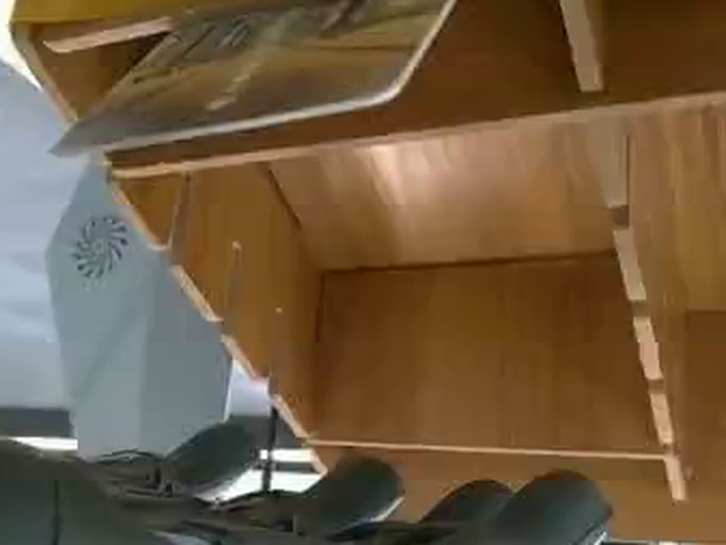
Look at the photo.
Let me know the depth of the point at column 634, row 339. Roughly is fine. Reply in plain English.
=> About 9 in from the camera.
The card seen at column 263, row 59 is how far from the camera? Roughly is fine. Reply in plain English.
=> The depth is 5 in.
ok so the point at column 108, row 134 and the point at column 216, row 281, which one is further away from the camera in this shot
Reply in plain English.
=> The farther one is the point at column 216, row 281.
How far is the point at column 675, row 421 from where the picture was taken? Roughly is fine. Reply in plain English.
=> Approximately 9 in.
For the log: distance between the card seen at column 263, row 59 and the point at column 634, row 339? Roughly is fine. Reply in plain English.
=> ~5 in
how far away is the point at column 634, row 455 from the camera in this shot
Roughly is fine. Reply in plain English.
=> About 9 in.
